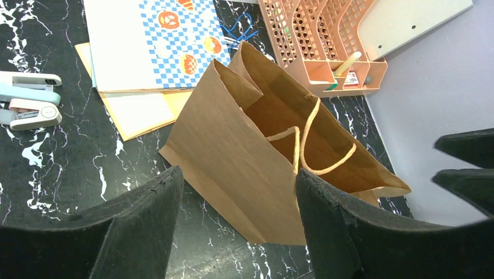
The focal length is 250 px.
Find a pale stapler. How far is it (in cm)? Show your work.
Pixel: (26, 87)
Opposite edges: (30, 73), (30, 129)
Apparent size = 129 - 73 = 56 px
Actual size: about 9.2 cm
Depth = focal length * actual size / apparent size = 250 * 9.2 / 56 = 41.1 cm
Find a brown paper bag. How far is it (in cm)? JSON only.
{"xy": [216, 125], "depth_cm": 28.7}
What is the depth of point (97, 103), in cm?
46.3
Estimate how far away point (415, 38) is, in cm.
64.8
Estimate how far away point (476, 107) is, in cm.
59.7
